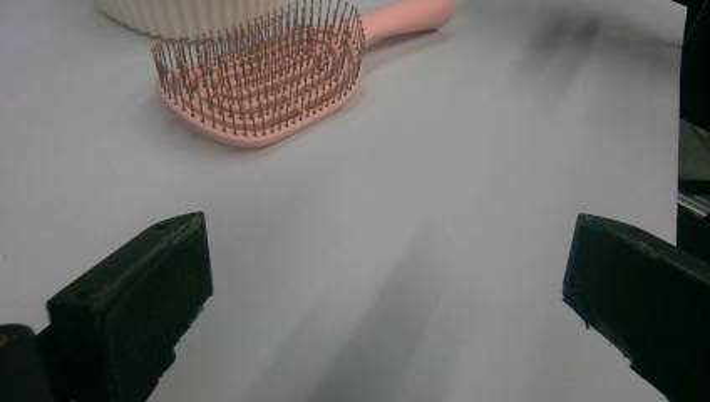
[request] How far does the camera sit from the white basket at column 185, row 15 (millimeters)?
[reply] approximately 212 mm
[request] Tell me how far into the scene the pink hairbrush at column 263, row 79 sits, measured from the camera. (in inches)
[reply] approximately 8.2 in
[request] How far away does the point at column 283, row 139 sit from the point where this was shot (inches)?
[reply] approximately 7.9 in
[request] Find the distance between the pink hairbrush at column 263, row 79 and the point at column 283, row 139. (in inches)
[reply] approximately 1.5 in
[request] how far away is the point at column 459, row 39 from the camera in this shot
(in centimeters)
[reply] approximately 29.7 cm
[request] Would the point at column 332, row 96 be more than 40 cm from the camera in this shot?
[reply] no
